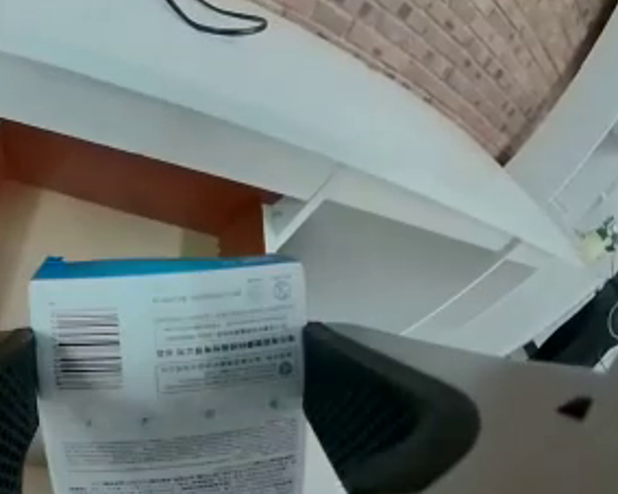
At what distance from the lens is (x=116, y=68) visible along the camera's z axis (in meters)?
0.108

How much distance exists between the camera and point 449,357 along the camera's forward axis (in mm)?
72

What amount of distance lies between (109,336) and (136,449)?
3.7cm

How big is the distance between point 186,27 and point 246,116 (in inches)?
4.53

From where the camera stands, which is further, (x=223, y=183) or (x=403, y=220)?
(x=403, y=220)

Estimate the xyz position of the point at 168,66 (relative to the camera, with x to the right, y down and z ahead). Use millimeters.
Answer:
(-62, -86, 132)

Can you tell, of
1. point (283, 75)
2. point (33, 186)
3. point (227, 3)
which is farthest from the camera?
point (227, 3)

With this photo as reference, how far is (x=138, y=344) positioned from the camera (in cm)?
8.0

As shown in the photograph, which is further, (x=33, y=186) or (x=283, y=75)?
(x=33, y=186)

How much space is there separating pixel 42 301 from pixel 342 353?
0.077 m

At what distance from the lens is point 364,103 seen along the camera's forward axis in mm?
346

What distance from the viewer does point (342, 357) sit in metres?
0.084

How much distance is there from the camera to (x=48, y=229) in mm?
269

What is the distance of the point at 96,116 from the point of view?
0.171 m

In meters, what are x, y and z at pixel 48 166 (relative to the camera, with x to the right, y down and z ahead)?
(-0.249, -0.071, 0.246)

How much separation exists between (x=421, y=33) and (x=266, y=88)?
2.967 feet

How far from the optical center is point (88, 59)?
9.9cm
